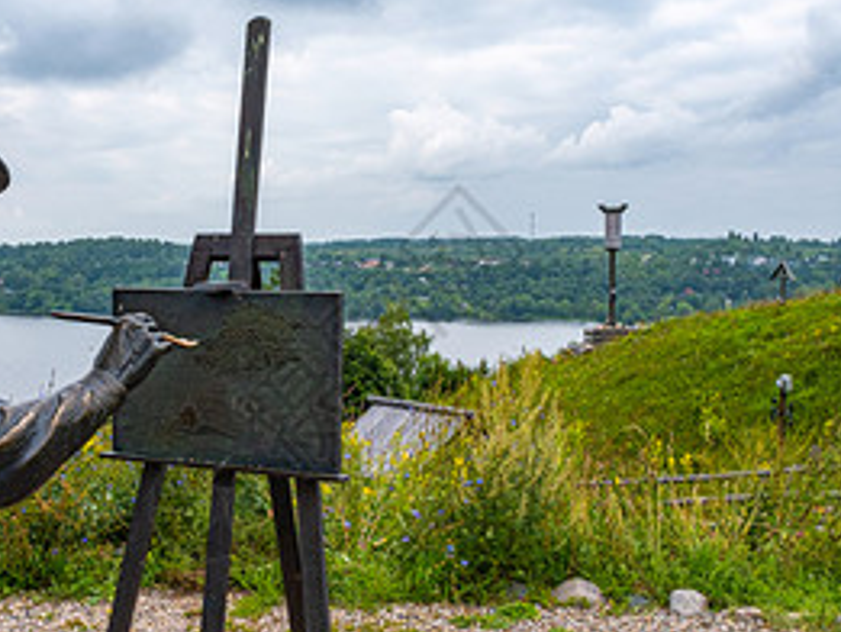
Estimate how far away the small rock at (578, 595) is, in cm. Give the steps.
Endpoints: (552, 592), (604, 599)
Physical span ≈ 33.0 cm
Apparent span = sqrt((604 - 552)^2 + (599 - 592)^2) = 52 px
Focal length ≈ 970 px
Depth = focal length * physical span / apparent span = 970 * 33.0 / 52 = 615.6 cm
